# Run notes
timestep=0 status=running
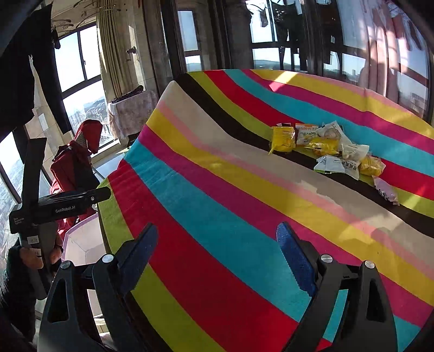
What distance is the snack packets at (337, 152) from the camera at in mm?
Somewhere near 267 millimeters.
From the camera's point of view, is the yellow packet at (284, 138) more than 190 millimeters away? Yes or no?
yes
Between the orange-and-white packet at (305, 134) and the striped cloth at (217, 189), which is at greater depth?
The orange-and-white packet lies farther out.
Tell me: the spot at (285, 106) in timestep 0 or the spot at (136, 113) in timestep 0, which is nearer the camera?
The spot at (285, 106) in timestep 0 is closer to the camera.
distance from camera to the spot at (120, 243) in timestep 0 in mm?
It's about 208 millimeters away.
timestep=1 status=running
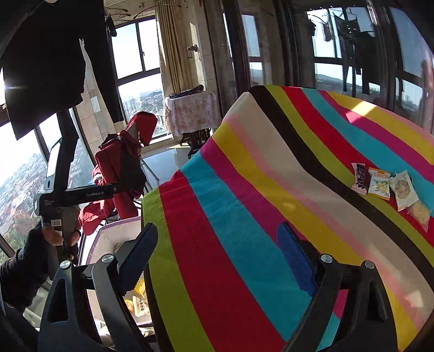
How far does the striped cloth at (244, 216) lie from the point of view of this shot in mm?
Maybe 264 millimeters.
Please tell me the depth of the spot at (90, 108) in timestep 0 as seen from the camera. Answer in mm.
Depth: 1802 millimeters.
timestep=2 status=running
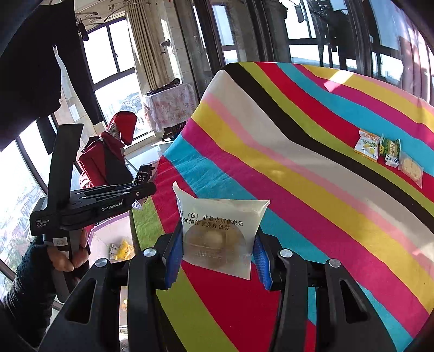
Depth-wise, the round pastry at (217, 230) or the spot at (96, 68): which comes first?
The closer one is the round pastry at (217, 230).
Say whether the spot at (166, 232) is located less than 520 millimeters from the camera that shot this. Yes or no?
yes
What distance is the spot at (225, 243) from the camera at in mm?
About 99 millimeters.
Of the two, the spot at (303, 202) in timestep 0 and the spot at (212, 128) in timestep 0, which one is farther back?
Farther: the spot at (212, 128) in timestep 0
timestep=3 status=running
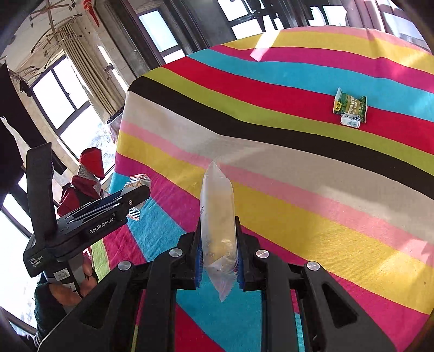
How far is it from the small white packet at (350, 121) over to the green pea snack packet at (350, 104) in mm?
Close to 37 millimeters.
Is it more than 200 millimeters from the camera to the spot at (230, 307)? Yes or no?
no
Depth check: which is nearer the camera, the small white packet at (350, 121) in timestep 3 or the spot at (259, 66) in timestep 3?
The small white packet at (350, 121) in timestep 3, it seems.
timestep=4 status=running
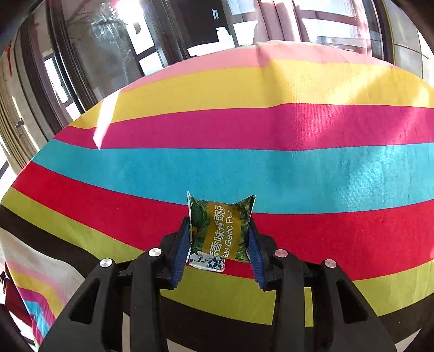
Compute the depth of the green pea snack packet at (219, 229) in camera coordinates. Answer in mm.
The camera is 109 millimeters from the green pea snack packet at (219, 229).
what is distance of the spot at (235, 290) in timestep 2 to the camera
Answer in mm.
Maybe 141 millimeters.
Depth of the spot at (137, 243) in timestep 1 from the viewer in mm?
Around 84 millimeters.
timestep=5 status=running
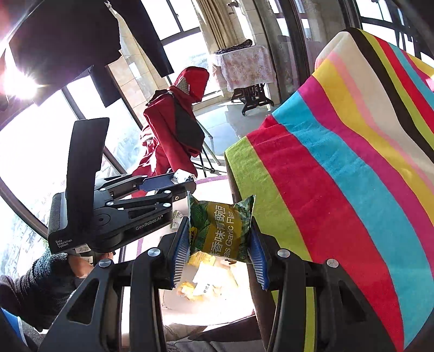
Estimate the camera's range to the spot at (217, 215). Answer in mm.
I'd estimate 109 millimeters.
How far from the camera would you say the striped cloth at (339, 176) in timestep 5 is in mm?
It's about 161 millimeters away.
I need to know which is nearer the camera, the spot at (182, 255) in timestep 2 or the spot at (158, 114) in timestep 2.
I'd say the spot at (182, 255) in timestep 2.
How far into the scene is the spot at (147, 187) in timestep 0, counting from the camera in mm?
Estimated at 304 millimeters.
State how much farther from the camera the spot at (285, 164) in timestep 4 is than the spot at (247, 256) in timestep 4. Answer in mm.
The gap is 50 millimeters.
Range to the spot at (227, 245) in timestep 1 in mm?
About 224 millimeters from the camera.
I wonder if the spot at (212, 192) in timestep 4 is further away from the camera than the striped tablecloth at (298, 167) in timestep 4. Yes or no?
yes
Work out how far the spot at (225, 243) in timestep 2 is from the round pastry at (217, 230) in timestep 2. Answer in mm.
About 10 millimeters, straight-line.
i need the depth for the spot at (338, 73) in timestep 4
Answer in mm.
The camera is 113 millimeters from the spot at (338, 73) in timestep 4.
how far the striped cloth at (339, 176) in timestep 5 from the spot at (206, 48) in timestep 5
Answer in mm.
About 2395 millimeters, straight-line.
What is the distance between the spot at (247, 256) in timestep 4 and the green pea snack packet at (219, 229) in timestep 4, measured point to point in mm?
Best guess: 27 millimeters.
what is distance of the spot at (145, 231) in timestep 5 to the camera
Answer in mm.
It's roughly 124 millimeters from the lens.
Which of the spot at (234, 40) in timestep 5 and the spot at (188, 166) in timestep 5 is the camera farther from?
I think the spot at (234, 40) in timestep 5.
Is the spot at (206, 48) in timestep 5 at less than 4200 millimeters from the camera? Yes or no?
yes
